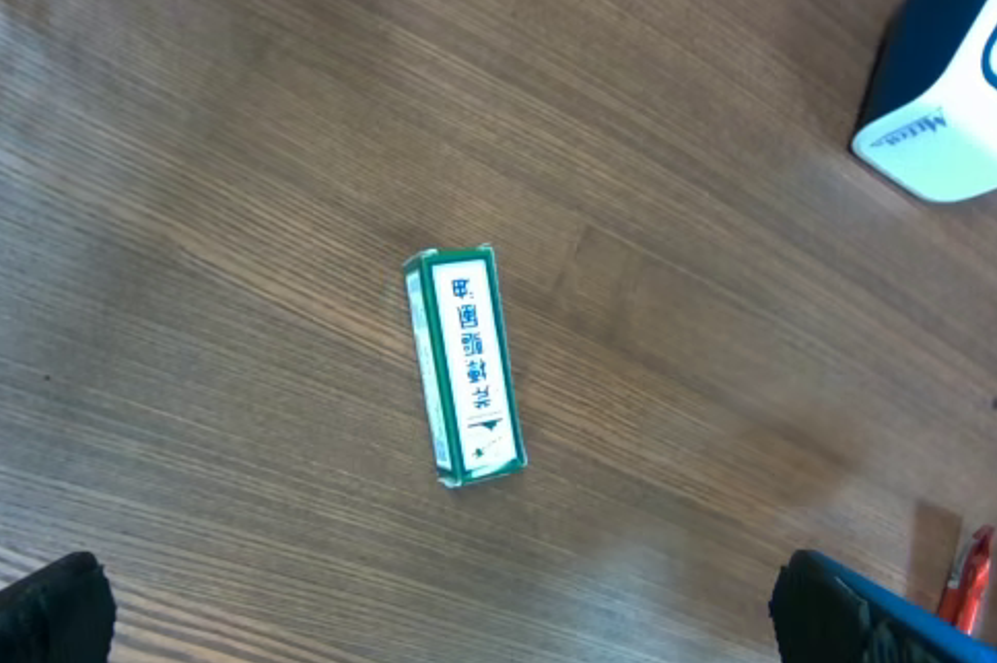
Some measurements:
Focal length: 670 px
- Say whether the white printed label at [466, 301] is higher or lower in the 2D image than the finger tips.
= Higher.
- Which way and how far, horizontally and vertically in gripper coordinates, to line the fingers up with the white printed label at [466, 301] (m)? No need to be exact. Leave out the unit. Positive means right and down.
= 0.01, 0.03
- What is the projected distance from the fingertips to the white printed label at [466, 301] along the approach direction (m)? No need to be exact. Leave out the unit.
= 0.18
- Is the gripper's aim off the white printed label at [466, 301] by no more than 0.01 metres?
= No.
